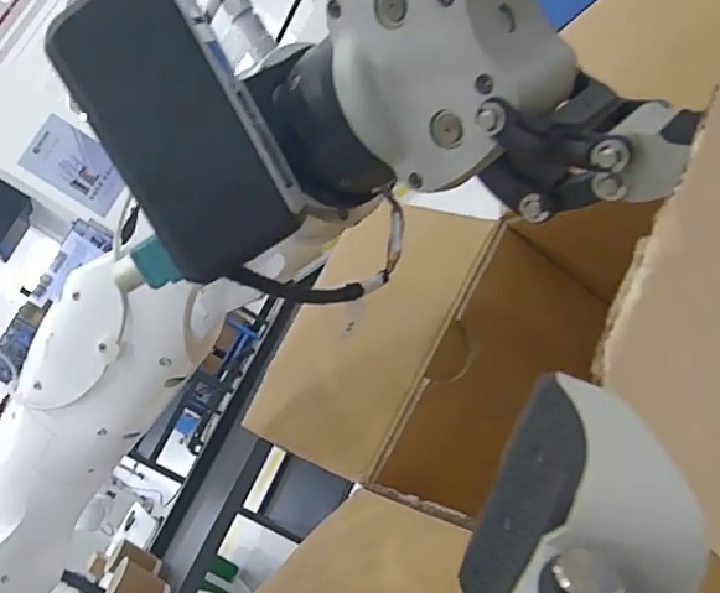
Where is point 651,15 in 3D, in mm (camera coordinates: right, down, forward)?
(167, -159, 387)

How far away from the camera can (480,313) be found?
46.1 centimetres

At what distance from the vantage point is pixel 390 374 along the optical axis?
44.4 centimetres

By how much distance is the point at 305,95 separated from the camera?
0.221 meters

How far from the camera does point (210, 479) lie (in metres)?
1.012

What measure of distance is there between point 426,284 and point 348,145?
26.3 centimetres

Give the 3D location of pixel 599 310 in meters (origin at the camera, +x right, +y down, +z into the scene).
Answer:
(0.182, 0.018, 0.500)

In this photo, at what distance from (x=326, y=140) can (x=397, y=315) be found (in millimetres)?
257

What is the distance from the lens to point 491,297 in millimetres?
467

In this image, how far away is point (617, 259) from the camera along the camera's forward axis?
17.79 inches

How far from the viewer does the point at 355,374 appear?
447 mm

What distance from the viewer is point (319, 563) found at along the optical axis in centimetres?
35.5

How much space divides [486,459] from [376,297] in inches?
5.65

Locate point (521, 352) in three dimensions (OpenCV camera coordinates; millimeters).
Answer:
(116, 48, 466)

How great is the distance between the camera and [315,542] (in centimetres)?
37.6

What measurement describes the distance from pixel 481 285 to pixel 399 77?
11.01 inches
